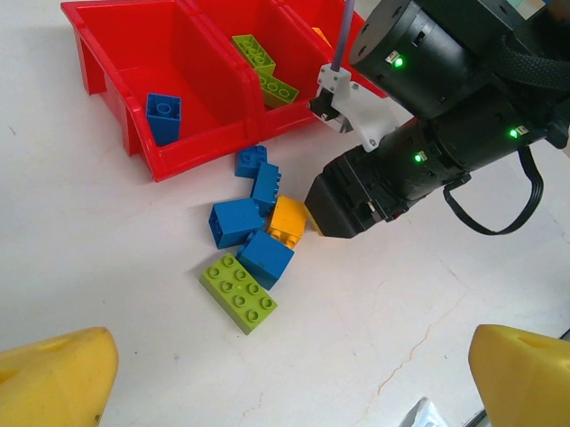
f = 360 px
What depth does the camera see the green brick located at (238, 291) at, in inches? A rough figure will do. 12 in.
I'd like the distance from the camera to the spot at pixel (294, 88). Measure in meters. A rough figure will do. 0.44 m.
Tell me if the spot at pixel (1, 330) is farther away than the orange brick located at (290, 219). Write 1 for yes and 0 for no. 0
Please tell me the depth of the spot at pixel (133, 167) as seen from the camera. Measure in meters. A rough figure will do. 0.35 m.
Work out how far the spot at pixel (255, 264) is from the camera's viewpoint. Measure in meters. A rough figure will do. 0.30 m.
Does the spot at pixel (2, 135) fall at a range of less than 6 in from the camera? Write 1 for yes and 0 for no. 0
